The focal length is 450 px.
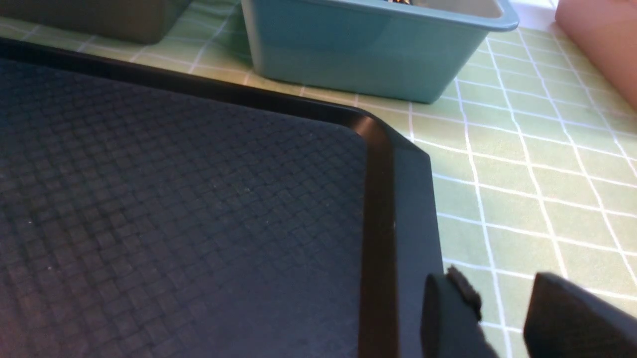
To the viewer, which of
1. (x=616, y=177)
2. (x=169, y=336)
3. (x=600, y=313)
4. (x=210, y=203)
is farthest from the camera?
(x=616, y=177)

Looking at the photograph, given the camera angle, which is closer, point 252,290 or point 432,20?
point 252,290

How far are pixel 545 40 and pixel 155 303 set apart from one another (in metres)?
0.504

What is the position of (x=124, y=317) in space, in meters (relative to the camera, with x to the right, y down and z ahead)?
(-0.092, 0.060, 0.207)

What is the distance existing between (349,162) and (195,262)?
0.415 ft

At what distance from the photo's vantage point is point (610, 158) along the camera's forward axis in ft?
1.199

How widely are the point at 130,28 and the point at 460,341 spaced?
386mm

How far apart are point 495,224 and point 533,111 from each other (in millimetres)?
161

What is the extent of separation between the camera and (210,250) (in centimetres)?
24.2

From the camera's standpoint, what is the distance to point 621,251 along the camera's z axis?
293mm

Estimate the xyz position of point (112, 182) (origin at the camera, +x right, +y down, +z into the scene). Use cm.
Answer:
(-12.7, -0.3, 26.8)

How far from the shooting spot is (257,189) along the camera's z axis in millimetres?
280

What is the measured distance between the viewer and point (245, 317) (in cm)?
21.6

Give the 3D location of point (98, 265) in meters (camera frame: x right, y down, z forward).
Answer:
(-0.114, 0.039, 0.227)

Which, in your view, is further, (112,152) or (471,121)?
(471,121)

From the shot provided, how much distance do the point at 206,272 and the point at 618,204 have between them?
0.949 feet

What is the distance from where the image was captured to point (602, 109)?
421 mm

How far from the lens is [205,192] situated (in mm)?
272

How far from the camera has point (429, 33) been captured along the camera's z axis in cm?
33.4

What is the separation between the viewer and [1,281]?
0.213m

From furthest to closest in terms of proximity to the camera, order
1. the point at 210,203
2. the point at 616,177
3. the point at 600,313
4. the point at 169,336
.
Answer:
the point at 616,177 > the point at 210,203 > the point at 169,336 > the point at 600,313

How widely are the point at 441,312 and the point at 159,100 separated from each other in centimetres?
29.5

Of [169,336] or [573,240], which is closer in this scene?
[169,336]
